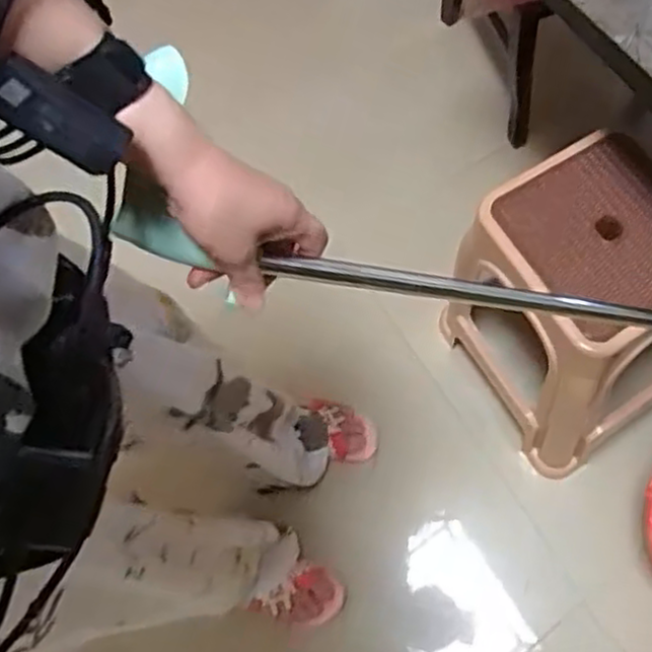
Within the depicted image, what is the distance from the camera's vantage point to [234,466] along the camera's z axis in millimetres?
1141

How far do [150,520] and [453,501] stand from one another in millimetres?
655

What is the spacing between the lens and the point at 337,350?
55.85 inches

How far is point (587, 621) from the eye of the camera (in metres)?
1.178

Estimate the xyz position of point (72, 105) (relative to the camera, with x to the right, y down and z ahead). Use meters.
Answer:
(-0.126, -0.120, 0.411)

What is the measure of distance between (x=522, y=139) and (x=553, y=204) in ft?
2.029

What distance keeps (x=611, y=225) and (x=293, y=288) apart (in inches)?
26.48

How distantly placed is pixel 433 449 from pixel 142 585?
643mm

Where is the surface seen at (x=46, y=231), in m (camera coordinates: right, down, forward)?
(-0.148, -0.059, 0.457)

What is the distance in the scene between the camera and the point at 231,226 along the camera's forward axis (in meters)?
0.490

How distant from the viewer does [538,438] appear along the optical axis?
1.233 m

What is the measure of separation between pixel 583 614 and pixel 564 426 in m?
0.299

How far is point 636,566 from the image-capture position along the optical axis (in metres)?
1.156

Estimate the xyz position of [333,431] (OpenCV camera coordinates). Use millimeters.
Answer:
(34, 173, 1313)

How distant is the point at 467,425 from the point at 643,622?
0.429 meters

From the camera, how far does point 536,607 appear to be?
1.227 metres

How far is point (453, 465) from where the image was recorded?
4.388 ft

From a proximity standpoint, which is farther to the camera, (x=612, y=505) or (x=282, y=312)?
(x=282, y=312)

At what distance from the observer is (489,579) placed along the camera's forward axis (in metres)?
1.273

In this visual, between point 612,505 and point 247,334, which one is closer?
point 612,505
